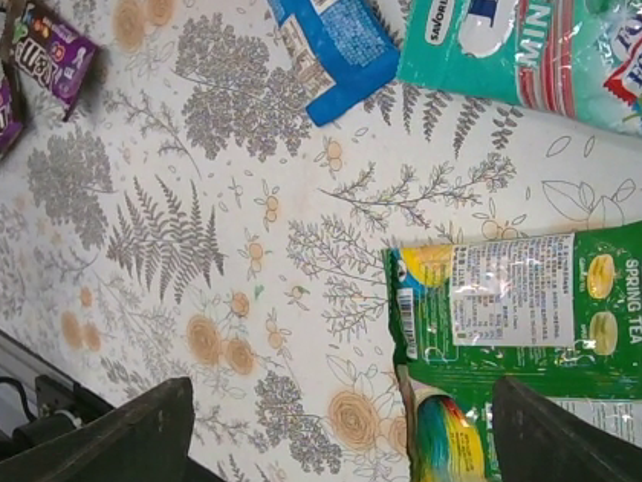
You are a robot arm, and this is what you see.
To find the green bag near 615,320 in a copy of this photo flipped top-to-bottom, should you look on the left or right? right
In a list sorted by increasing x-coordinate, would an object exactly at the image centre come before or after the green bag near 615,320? before
